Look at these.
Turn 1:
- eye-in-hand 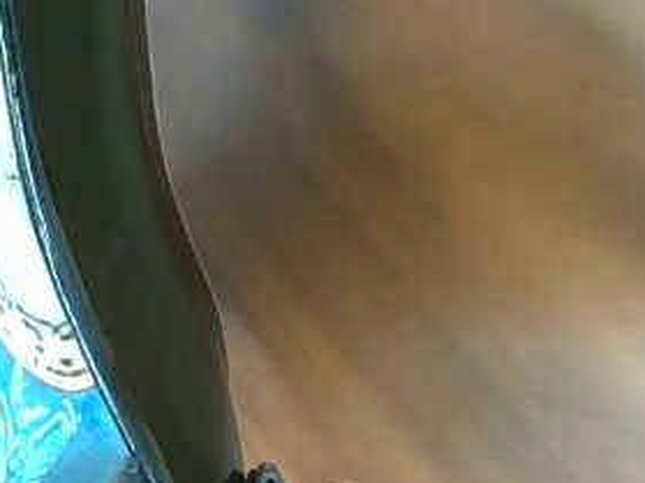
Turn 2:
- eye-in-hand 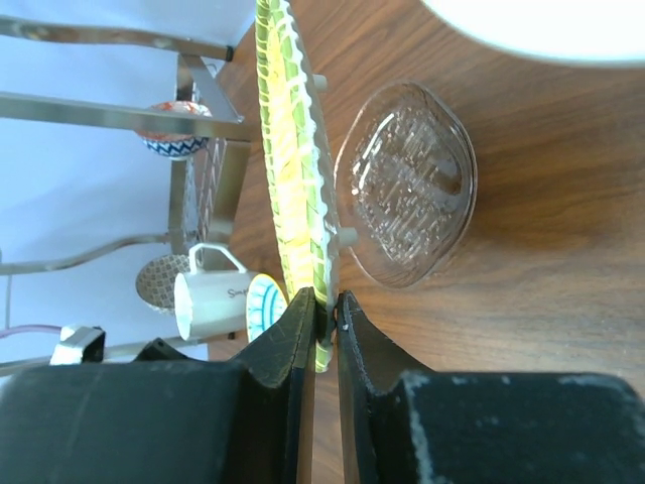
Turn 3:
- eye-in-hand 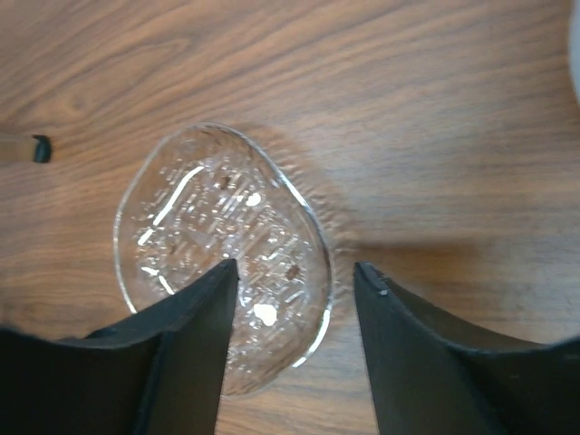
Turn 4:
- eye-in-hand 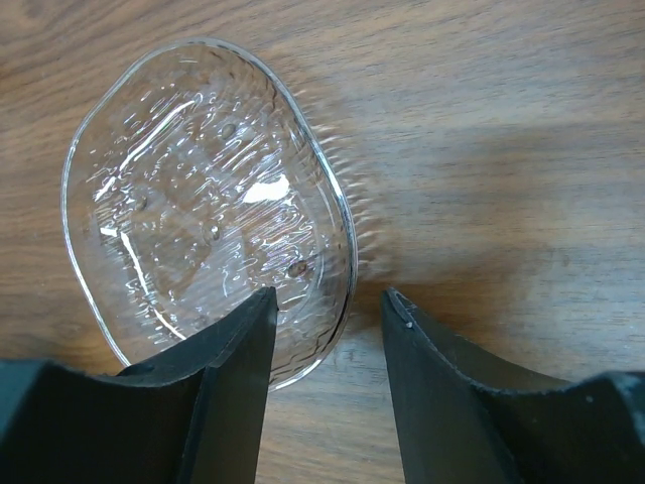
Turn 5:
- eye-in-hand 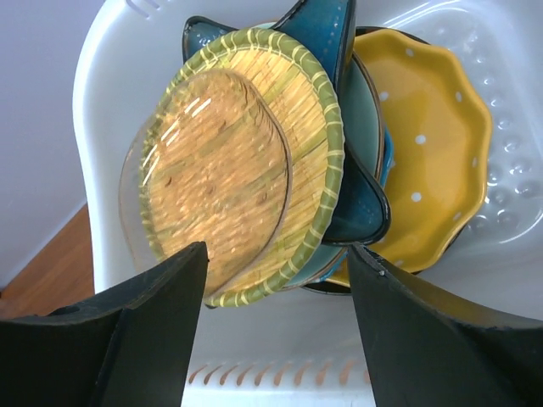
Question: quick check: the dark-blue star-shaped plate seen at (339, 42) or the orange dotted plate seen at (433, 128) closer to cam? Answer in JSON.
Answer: {"value": "dark-blue star-shaped plate"}

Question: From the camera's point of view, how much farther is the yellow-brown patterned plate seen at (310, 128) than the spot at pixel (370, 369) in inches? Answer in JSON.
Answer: {"value_in": 2.7}

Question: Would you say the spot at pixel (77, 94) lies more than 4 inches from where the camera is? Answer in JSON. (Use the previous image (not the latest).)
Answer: {"value": true}

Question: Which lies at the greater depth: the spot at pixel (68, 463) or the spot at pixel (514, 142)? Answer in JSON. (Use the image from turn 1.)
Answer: {"value": "spot at pixel (514, 142)"}

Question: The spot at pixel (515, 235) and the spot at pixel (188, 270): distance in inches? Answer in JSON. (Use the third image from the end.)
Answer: {"value_in": 7.2}

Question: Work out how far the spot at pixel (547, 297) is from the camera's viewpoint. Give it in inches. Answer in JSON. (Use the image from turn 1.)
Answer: {"value_in": 9.2}

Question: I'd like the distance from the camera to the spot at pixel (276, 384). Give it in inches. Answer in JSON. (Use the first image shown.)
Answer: {"value_in": 11.6}

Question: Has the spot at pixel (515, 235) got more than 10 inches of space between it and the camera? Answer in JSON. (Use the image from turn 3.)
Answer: {"value": false}

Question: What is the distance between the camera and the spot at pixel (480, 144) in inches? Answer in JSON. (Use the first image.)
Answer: {"value_in": 9.5}

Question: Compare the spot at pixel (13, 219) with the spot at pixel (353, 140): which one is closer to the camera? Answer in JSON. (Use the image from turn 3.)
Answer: {"value": "spot at pixel (353, 140)"}

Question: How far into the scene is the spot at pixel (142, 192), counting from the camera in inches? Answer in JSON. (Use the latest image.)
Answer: {"value_in": 10.5}

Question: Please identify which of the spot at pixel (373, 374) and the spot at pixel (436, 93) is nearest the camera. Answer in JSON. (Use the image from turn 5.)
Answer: {"value": "spot at pixel (373, 374)"}

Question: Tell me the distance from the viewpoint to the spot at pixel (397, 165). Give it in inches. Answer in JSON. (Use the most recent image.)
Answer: {"value_in": 9.7}

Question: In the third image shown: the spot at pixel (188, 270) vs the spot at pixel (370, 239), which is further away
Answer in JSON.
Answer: {"value": "spot at pixel (188, 270)"}

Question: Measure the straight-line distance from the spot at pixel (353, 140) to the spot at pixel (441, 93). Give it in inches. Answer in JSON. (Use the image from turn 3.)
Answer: {"value_in": 1.7}

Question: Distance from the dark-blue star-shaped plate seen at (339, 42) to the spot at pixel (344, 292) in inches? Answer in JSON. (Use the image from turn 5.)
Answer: {"value_in": 6.9}

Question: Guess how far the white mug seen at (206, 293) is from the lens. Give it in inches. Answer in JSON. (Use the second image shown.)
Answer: {"value_in": 18.6}

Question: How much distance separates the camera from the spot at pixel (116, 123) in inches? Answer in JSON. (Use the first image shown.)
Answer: {"value_in": 5.4}

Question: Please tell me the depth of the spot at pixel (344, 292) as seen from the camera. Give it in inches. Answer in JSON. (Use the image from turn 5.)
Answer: {"value_in": 10.3}

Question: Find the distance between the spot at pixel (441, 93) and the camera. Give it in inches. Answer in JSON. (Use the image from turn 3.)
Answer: {"value_in": 5.9}

